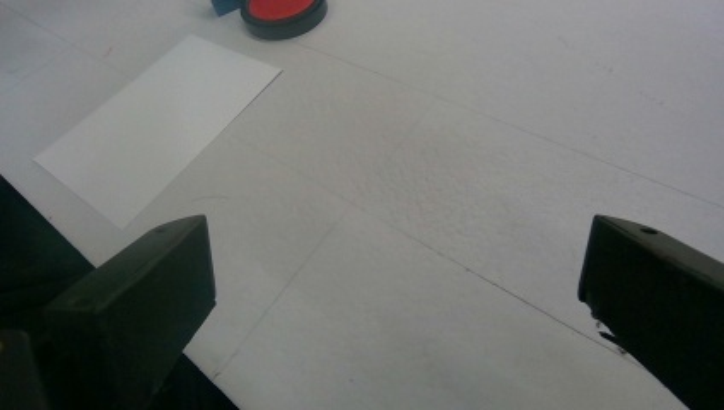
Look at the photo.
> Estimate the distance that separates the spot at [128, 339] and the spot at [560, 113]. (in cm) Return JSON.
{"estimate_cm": 23.2}
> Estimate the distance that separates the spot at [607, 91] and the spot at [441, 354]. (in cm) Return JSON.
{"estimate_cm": 18.3}
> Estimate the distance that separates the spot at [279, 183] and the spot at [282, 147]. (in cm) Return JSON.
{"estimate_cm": 2.7}
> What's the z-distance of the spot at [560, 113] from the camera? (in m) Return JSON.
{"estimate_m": 0.216}
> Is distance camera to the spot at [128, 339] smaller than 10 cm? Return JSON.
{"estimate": true}
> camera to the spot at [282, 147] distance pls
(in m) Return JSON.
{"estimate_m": 0.229}
